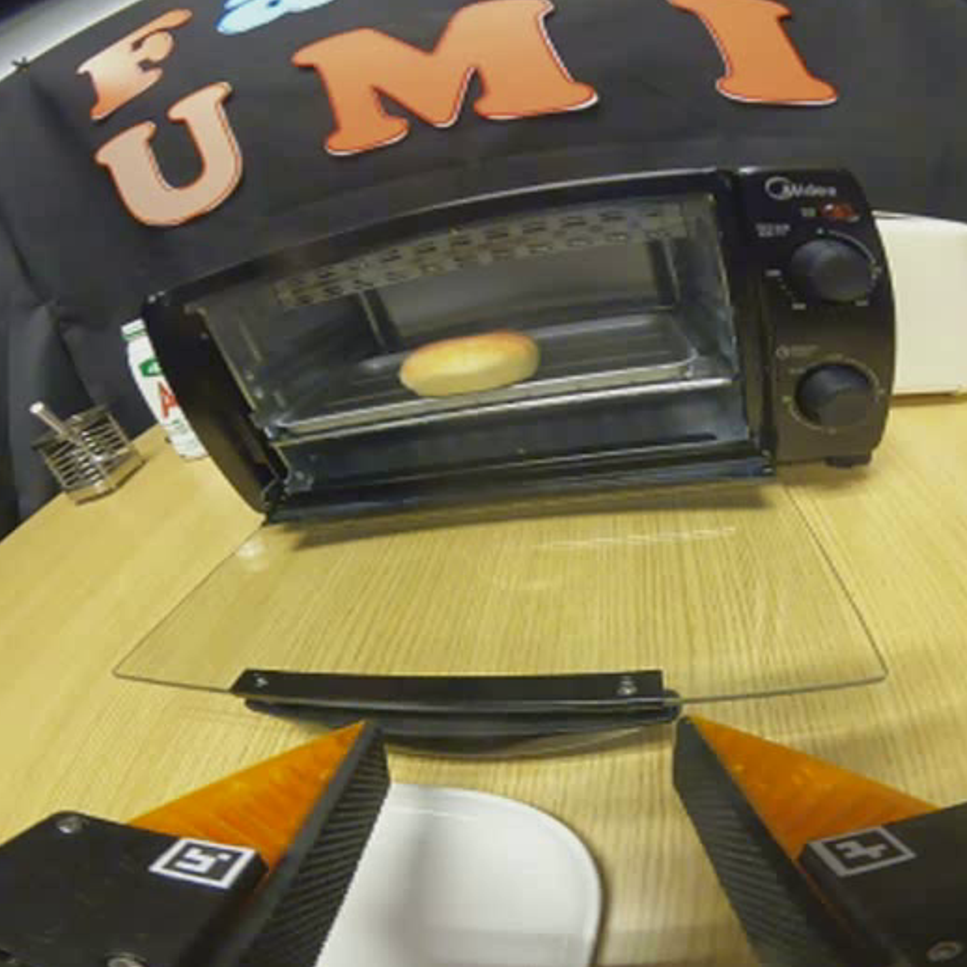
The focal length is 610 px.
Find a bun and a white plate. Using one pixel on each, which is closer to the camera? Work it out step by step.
Bun: at (478, 363), depth ~ 28.9 cm
White plate: at (454, 964), depth ~ 12.3 cm
Depths: 12.3 < 28.9
Closer: white plate
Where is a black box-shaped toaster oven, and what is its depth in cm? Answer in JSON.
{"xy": [404, 409], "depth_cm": 31.6}
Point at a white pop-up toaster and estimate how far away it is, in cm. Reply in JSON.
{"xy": [934, 245], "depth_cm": 27.4}
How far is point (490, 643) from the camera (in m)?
0.239
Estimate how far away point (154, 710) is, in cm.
24.0
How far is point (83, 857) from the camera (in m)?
0.062
